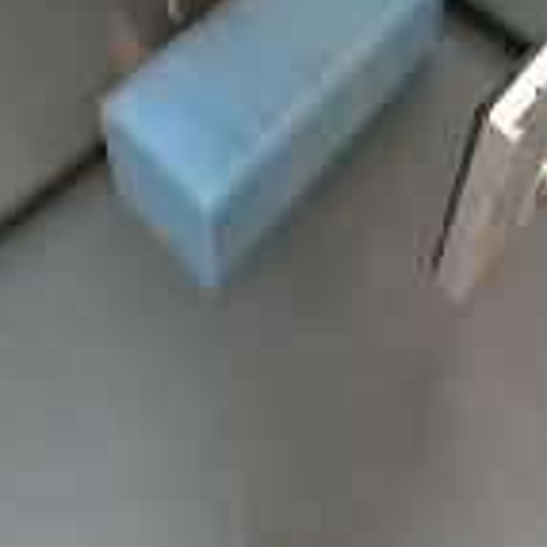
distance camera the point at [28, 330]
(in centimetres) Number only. 14.8
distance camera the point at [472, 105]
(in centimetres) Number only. 18.6
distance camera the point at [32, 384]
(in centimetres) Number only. 14.1
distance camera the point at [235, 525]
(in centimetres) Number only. 12.7
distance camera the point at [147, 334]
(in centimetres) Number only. 14.8
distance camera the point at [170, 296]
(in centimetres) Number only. 15.3
